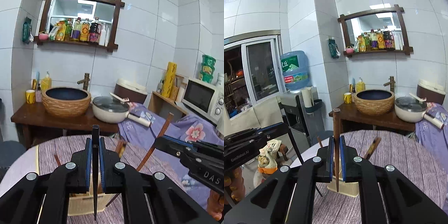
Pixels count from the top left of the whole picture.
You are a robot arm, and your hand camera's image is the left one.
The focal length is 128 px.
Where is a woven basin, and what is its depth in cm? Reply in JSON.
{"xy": [66, 101], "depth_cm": 81.2}
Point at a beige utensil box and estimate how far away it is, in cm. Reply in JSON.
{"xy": [83, 205], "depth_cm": 27.1}
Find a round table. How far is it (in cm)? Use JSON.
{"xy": [65, 147], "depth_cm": 60.9}
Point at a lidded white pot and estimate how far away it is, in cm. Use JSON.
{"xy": [109, 109], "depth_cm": 85.7}
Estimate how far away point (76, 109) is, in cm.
86.5
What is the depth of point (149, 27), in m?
1.04
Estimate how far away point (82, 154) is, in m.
0.10
